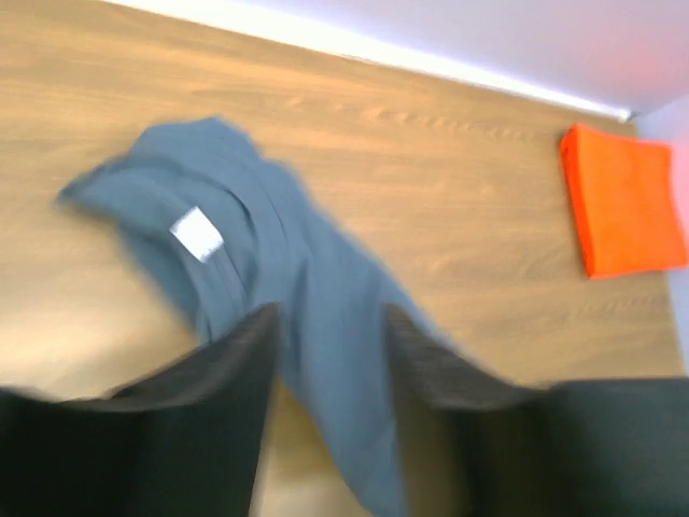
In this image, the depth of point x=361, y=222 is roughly 42.5cm.
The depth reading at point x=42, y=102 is 32.0cm.
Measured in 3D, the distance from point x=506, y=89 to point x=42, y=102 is 52.1cm.
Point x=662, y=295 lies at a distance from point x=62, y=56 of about 80.1cm.
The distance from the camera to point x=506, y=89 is 56.2cm.
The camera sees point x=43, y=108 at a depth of 32.0cm.
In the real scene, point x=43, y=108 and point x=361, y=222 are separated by 28.0cm, point to point.
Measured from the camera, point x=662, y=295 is 63.8cm away.
